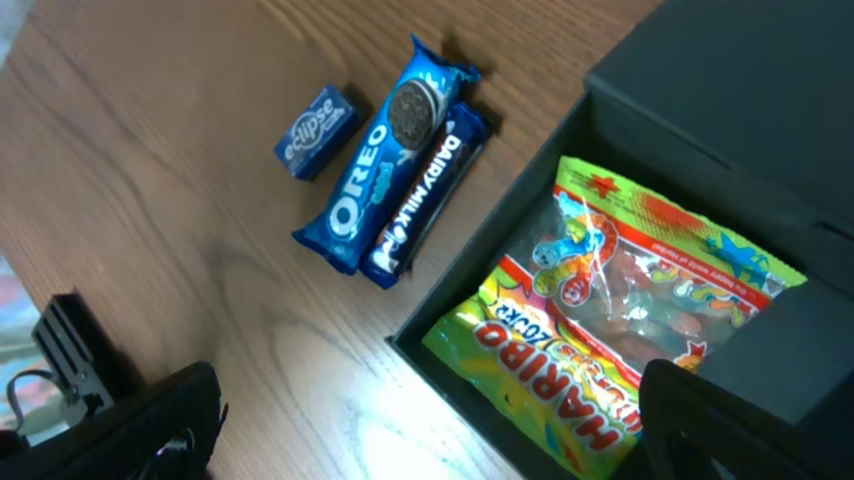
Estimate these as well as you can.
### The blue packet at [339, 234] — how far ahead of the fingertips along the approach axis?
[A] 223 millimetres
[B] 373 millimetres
A

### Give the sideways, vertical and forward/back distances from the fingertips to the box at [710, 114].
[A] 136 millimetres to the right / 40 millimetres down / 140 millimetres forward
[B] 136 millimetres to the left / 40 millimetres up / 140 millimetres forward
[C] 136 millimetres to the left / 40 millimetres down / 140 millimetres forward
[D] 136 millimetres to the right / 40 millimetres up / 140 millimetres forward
D

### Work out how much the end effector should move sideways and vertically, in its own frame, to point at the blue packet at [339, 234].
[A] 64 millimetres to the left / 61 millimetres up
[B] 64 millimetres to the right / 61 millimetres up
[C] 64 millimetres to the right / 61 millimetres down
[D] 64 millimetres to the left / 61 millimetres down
D

